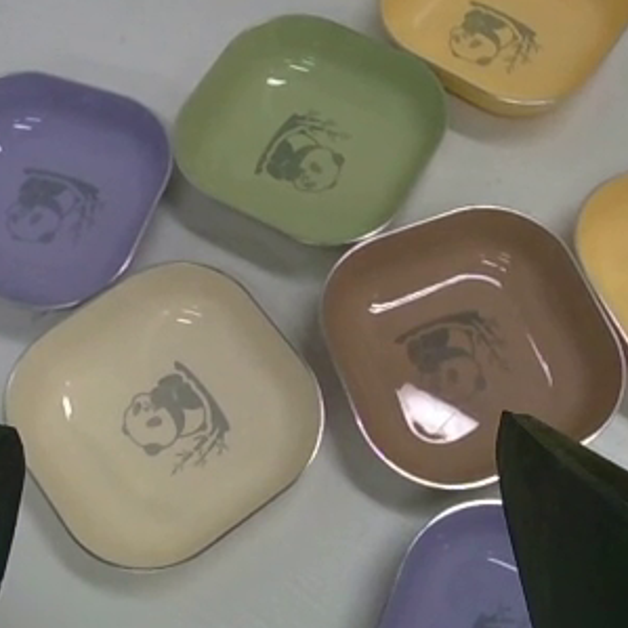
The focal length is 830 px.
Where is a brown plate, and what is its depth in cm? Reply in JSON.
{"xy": [463, 316], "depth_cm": 46.3}
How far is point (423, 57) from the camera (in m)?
0.501
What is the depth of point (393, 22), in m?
0.524
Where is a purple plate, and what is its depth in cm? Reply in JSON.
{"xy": [34, 187], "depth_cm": 50.2}
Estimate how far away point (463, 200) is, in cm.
49.5
